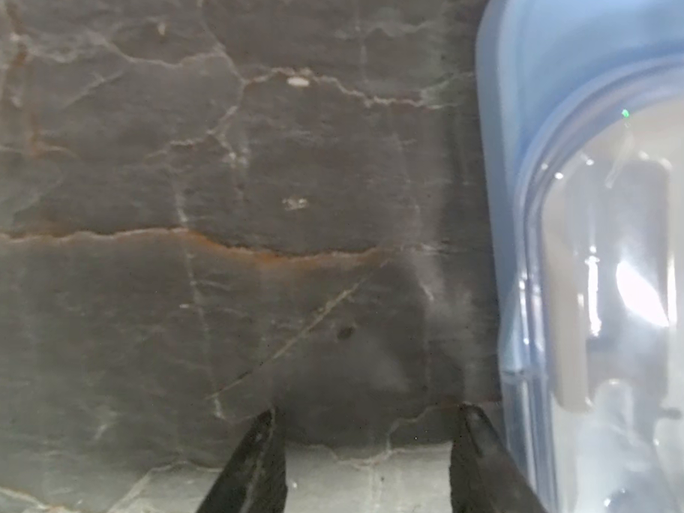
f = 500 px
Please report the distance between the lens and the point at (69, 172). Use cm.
8.0 cm.
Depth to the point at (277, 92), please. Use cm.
7.6 cm.
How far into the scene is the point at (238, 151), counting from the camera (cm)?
8.0 cm.
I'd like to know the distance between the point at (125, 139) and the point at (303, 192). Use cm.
2.9 cm.
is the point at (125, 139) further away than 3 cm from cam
Yes.
